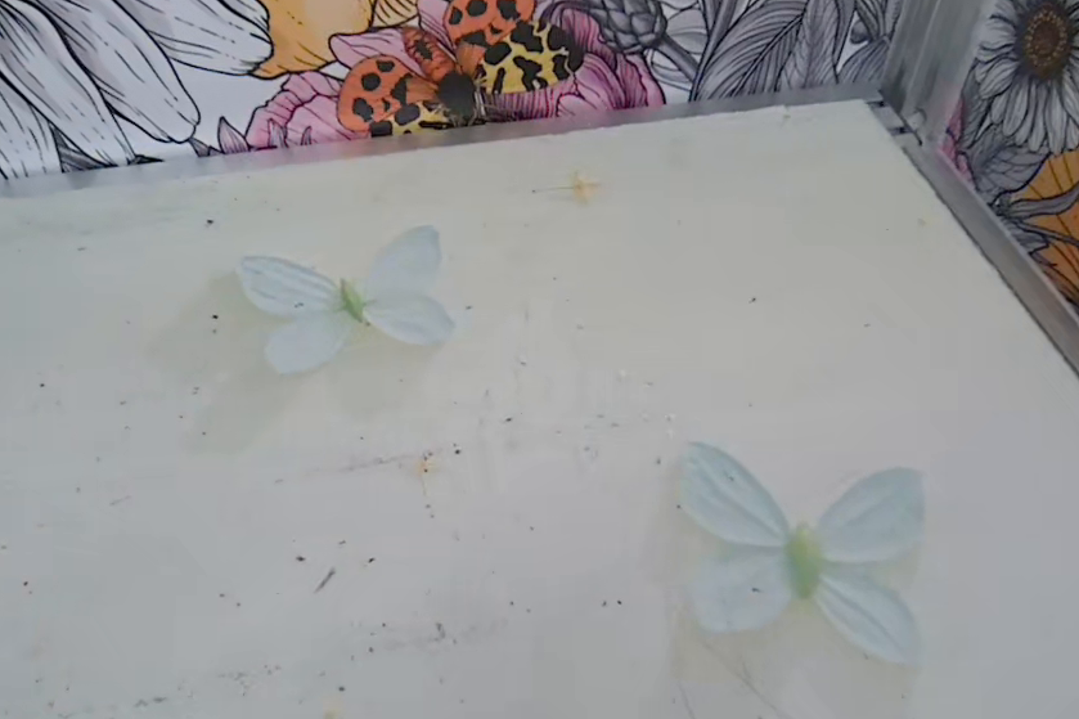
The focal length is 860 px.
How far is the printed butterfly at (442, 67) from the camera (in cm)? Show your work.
Actual span ≈ 13.7 cm
Endpoints: (338, 116), (542, 22)
Span in the image = √((542 − 338)² + (116 − 22)²) = 225 px
Depth = focal length × actual span ÷ span in the image = 860 × 13.7 ÷ 225 = 52.4 cm
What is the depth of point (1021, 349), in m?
0.42
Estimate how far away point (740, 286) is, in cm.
44.2
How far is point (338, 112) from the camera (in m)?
0.53
